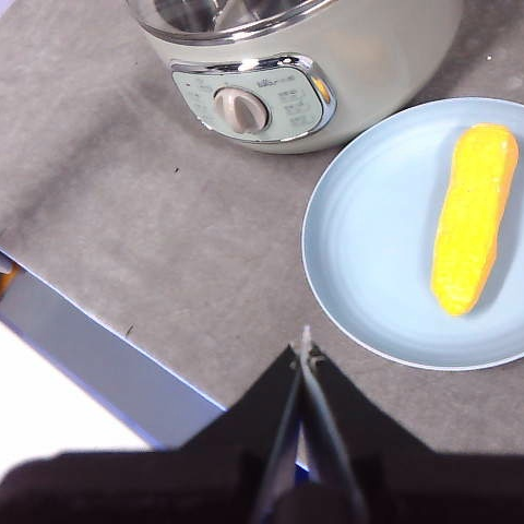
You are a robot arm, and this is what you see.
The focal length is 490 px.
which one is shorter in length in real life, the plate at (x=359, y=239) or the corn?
corn
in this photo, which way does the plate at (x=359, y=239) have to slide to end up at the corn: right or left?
right
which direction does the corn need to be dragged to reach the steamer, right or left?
left
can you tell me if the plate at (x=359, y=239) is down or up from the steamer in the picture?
down
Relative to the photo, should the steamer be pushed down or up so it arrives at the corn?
down
